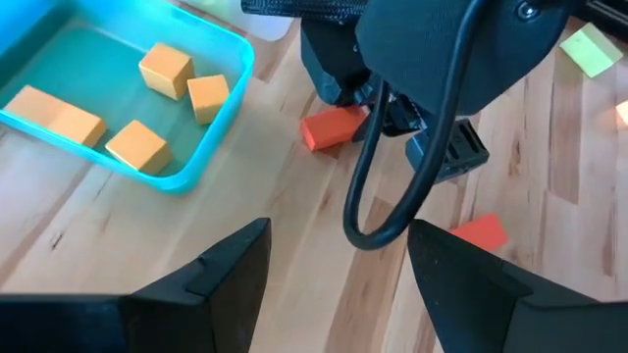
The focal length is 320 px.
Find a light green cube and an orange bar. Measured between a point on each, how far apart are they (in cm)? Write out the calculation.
Light green cube: at (592, 50), depth ≈ 41.1 cm
Orange bar: at (328, 127), depth ≈ 29.1 cm
Gap across the image ≈ 37.1 cm
Depth gap = 41.1 − 29.1 = 12.0 cm
Total distance = √(gap across the image² + depth gap²) = √(37.1² + 12.0²) = 39.0 cm
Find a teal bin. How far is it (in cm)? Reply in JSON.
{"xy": [77, 42], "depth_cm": 27.8}
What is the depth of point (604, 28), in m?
0.46
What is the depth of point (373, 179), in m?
0.30
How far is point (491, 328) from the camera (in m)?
0.07
